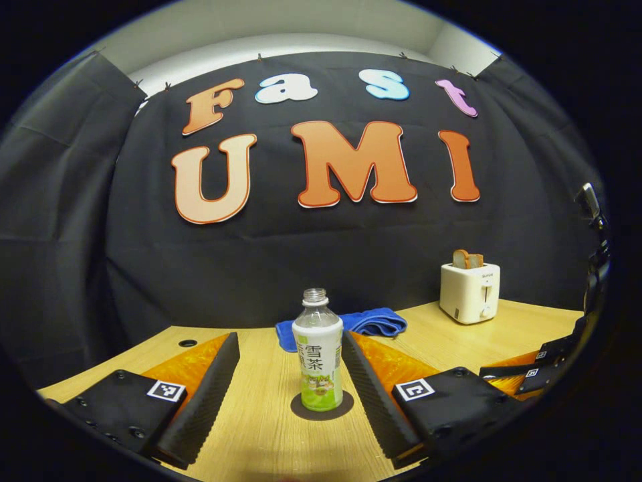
**Question:** what depth is the surface at 453,266 at
**Answer:** approx. 58.9 cm

**Question:** what depth is the surface at 457,264 at
**Answer:** approx. 56.7 cm

**Question:** what depth is the surface at 445,177 at
**Answer:** approx. 62.3 cm

**Question:** what depth is the surface at 222,348 at
**Answer:** approx. 11.3 cm

**Question:** what depth is the surface at 437,236 at
**Answer:** approx. 62.6 cm

